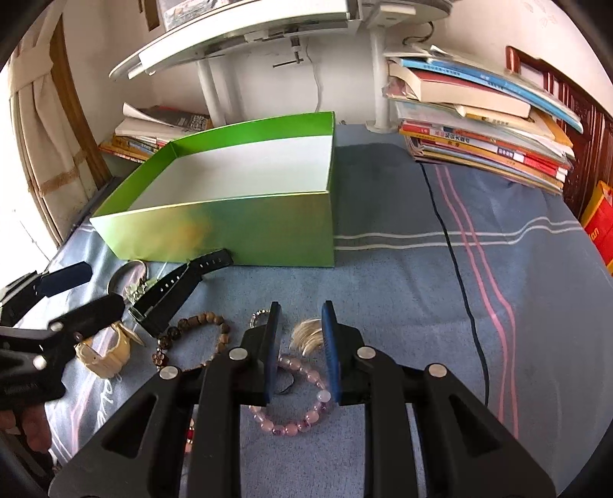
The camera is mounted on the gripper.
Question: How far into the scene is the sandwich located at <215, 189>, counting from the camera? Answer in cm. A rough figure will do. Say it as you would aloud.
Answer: no sandwich in this image

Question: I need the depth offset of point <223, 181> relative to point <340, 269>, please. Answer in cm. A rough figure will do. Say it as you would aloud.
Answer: twelve centimetres

